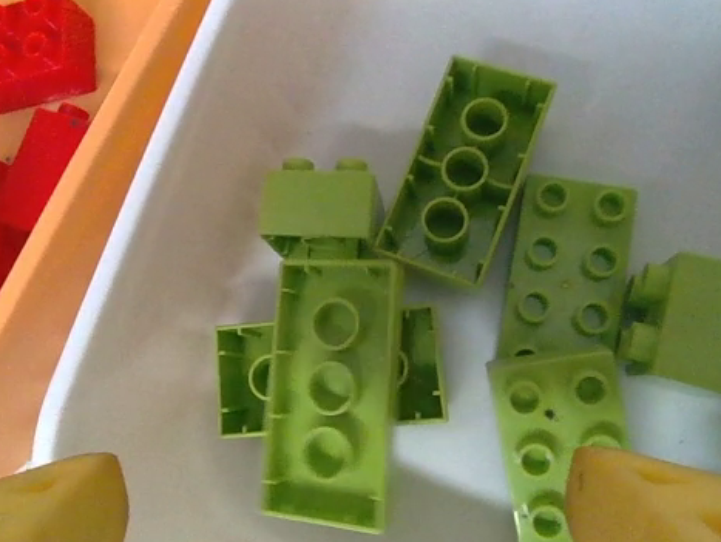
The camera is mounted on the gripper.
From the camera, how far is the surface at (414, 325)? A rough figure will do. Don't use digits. One hundred sixty-six millimetres
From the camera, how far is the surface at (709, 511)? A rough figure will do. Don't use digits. Seventy-two millimetres
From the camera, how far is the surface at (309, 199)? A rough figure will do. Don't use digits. One hundred sixty-seven millimetres
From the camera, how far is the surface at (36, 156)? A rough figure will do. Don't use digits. One hundred eighty-three millimetres
